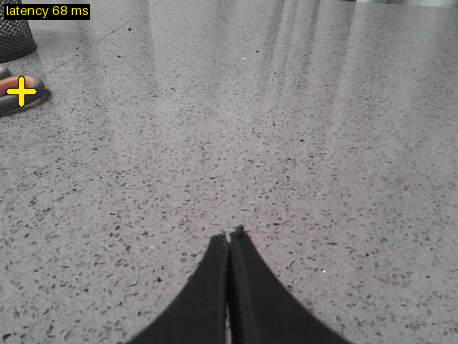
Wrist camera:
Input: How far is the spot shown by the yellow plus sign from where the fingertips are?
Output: 24.1 centimeters
